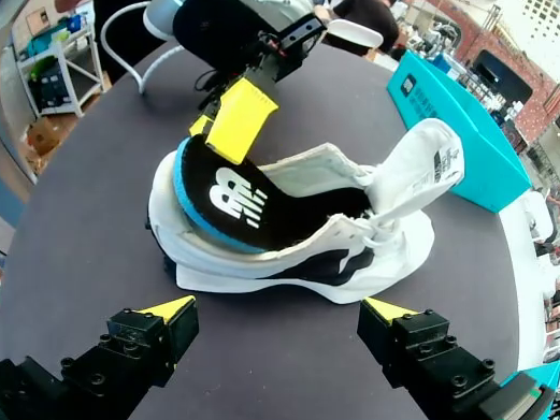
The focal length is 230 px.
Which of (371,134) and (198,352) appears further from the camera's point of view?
(371,134)

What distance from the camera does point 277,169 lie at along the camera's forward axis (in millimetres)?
164

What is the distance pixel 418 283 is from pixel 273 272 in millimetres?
215

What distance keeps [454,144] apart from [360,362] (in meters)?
0.214

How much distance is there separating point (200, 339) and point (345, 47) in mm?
1854

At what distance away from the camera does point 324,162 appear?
0.157m

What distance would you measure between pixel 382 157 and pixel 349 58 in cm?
49.3

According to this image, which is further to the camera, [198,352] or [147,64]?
[147,64]

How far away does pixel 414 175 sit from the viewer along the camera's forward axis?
0.463ft

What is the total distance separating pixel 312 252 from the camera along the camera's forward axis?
0.443 ft

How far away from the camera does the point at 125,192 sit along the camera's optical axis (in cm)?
22.2

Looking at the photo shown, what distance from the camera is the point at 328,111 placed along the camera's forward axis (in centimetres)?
38.1

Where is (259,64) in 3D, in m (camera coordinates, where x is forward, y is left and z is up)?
(0.122, 0.013, 0.092)

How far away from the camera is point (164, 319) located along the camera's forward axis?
0.240 ft

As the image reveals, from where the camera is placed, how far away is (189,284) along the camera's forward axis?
0.184m

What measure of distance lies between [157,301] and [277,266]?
0.421 feet

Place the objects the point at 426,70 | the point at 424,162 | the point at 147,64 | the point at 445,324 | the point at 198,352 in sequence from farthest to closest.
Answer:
the point at 147,64 > the point at 426,70 > the point at 198,352 > the point at 424,162 > the point at 445,324

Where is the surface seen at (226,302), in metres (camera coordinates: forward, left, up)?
(0.192, 0.050, -0.085)

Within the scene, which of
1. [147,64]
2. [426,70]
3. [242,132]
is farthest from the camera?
[147,64]

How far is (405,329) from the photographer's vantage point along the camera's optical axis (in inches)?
2.45

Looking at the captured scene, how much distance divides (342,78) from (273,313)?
0.539 m

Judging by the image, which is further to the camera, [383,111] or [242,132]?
[383,111]

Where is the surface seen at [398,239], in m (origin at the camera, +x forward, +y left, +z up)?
(0.165, -0.096, -0.023)
